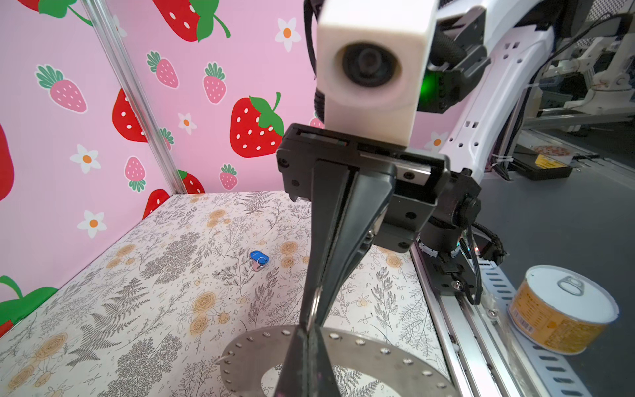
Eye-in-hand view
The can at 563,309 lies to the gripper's right.
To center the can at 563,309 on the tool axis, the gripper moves 28.7 centimeters right and 11.6 centimeters down.
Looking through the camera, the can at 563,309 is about 24.6 centimeters away.
